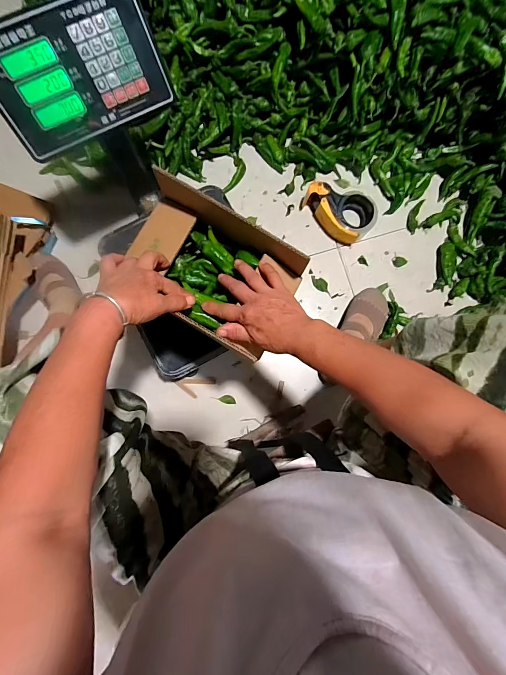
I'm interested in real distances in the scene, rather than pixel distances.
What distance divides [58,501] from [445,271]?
0.844m

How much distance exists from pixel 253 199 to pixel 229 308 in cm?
46.6

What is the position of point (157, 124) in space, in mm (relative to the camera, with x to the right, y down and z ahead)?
(-215, -479, 722)

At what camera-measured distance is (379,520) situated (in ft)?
0.742

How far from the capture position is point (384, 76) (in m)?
0.658

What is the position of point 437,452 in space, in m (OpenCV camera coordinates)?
(0.165, 0.103, 0.287)

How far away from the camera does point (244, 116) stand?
0.748 metres

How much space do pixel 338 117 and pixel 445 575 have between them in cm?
84.5

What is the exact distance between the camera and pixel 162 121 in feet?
2.356

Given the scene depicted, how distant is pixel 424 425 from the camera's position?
0.285 m

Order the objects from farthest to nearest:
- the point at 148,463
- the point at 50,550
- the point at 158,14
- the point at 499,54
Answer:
the point at 158,14 → the point at 499,54 → the point at 148,463 → the point at 50,550

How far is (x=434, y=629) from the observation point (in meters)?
0.165

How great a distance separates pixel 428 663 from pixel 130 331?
0.717 meters

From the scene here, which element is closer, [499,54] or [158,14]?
[499,54]

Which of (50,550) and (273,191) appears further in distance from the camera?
(273,191)

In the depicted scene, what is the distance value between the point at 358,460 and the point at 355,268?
0.504m

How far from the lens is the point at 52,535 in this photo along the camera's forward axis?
0.225 metres

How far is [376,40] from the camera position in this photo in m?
0.645

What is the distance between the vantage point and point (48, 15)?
409 mm

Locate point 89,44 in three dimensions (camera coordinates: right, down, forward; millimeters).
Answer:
(-224, -401, 438)

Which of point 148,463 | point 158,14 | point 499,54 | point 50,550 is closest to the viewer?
point 50,550
